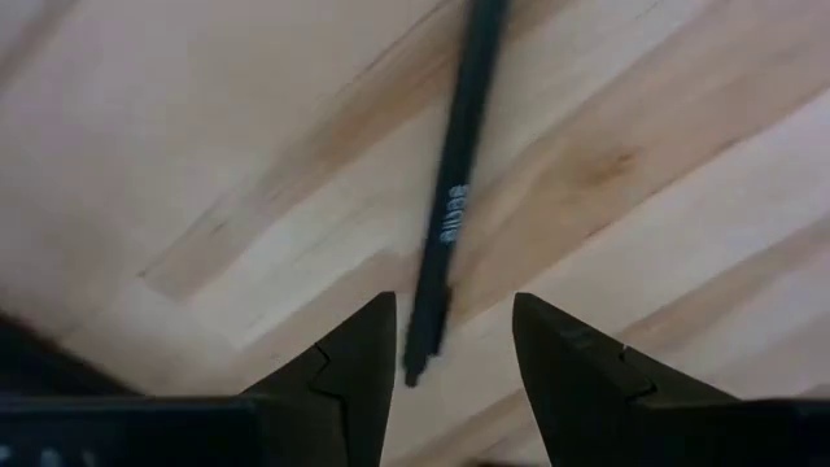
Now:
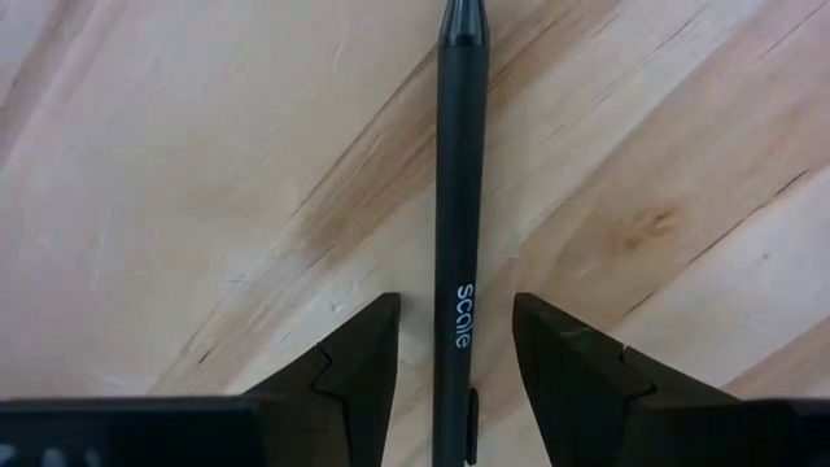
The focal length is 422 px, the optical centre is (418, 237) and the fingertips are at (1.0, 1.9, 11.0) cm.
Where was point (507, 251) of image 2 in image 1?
[496, 165]
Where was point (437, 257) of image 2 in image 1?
[441, 165]
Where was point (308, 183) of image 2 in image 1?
[331, 87]
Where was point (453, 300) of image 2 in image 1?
[444, 198]
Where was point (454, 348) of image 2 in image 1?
[439, 242]
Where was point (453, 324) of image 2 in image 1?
[442, 220]
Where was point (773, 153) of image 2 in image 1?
[725, 112]
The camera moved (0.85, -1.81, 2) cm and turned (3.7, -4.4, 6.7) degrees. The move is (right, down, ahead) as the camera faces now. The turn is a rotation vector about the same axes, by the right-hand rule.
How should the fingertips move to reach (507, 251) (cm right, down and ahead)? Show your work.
In image 1: (496, 165)
Lens distortion: small
With the camera's turn undone = (496, 165) rotated by (-3.7, 4.4, -6.7) degrees = (522, 181)
Disparity in y = 181 − 251 = -70 px
Pixels from centre = 181 − 237 = -56 px
Depth = (focal length × move down − pixels from centre × move ahead) / disparity = (422 × (-1.81) − (-56) × 2) / (-70) = (-763.82 − (-112)) / (-70) = -651.82 / (-70) = 9.3 cm
Right of the camera = (x − centre x) × depth / focal length = (507 − 418) × 9.3 / 422 = 2.0 cm
Down from the camera = (y − centre y) × depth / focal length = (251 − 237) × 9.3 / 422 = 0.3 cm
From the fingertips = (right, down, depth) − fingertips = (2.0, 0.3, 9.3) − (1.0, 1.9, 11.0) = (1.0, -1.6, -1.7) cm
Would closing now pinch that exact spot? no
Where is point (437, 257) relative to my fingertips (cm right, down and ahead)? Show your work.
In image 1: (441, 165)
Lens distortion: small
With the camera's turn undone = (441, 165) rotated by (-3.7, 4.4, -6.7) degrees = (466, 188)
Disparity in y = 188 − 257 = -69 px
Pixels from centre = 188 − 237 = -49 px
Depth = (focal length × move down − pixels from centre × move ahead) / disparity = (422 × (-1.81) − (-49) × 2) / (-69) = (-763.82 − (-98)) / (-69) = -665.82 / (-69) = 9.6 cm
Right of the camera = (x − centre x) × depth / focal length = (437 − 418) × 9.6 / 422 = 0.4 cm
Down from the camera = (y − centre y) × depth / focal length = (257 − 237) × 9.6 / 422 = 0.5 cm
From the fingertips = (right, down, depth) − fingertips = (0.4, 0.5, 9.6) − (1.0, 1.9, 11.0) = (-0.6, -1.4, -1.4) cm
Would closing now pinch that exact spot? no
